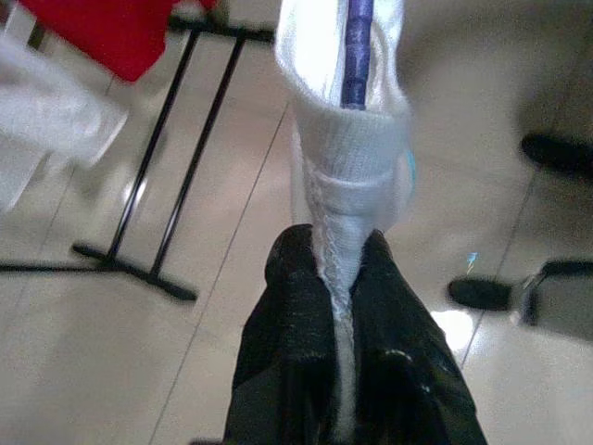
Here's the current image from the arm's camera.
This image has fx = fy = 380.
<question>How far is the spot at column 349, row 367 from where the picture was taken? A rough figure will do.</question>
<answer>It's roughly 62 mm from the lens.</answer>
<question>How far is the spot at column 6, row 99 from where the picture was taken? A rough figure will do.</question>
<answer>It's roughly 524 mm from the lens.</answer>
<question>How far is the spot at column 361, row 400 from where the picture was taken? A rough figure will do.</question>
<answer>It's roughly 61 mm from the lens.</answer>
